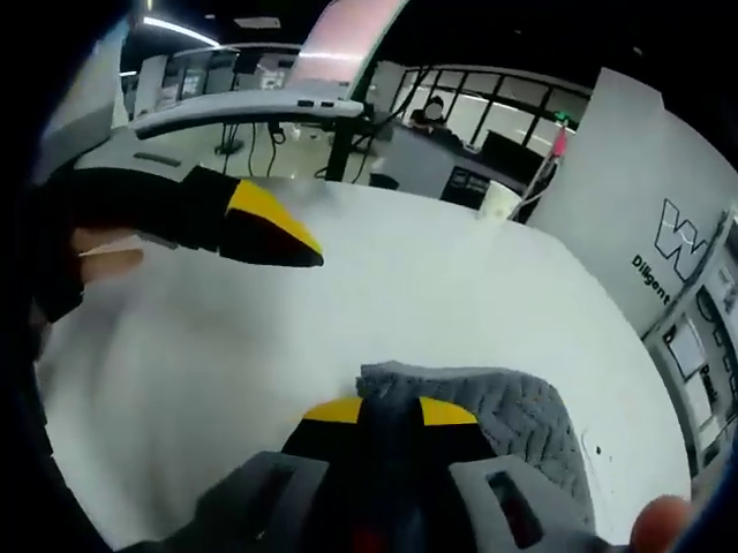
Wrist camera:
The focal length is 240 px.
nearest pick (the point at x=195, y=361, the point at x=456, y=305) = point at x=195, y=361
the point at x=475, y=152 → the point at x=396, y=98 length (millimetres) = 4503
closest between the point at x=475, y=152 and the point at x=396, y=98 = point at x=475, y=152
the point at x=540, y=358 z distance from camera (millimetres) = 218
